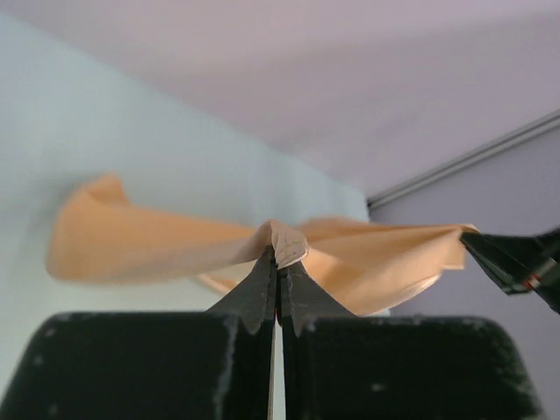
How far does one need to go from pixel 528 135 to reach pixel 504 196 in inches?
5.93

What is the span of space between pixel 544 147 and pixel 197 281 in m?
0.819

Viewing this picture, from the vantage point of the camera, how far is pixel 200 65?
542 millimetres

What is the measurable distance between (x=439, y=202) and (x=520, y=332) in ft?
1.173

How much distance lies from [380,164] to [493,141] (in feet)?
0.904

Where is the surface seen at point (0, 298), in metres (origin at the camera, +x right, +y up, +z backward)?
(-0.291, -0.089, -0.349)

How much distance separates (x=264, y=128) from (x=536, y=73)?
0.524 meters

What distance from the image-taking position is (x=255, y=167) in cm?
72.5

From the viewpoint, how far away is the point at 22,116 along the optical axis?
43.2 centimetres

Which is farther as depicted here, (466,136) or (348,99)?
(466,136)

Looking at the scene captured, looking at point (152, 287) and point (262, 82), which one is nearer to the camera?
point (152, 287)

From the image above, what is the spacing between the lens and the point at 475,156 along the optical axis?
860 mm

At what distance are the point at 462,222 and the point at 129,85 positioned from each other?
810 mm

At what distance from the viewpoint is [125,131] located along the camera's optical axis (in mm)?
532

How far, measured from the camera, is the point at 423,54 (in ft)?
1.863

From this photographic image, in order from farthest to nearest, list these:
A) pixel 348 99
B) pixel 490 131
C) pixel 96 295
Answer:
pixel 490 131 > pixel 348 99 > pixel 96 295

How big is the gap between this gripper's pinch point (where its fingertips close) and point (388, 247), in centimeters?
30.8

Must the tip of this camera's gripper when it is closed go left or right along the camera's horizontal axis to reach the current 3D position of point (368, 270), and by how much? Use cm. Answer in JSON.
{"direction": "right", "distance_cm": 10.3}

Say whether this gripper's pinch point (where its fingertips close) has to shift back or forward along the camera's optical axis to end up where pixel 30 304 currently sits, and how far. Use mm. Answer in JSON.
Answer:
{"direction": "forward", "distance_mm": 215}

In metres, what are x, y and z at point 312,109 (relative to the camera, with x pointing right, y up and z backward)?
(0.057, 0.199, -0.659)

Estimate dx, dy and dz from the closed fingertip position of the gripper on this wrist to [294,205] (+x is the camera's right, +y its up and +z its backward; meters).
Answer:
(0.028, 0.035, -0.625)

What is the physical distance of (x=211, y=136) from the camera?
667mm

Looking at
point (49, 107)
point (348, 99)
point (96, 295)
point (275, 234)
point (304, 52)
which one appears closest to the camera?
point (275, 234)

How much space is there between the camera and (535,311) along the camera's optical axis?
718mm

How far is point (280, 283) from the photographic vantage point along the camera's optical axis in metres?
0.103

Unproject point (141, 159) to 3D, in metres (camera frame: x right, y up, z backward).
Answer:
(-0.222, 0.083, -0.533)

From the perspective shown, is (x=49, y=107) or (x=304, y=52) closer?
(x=49, y=107)
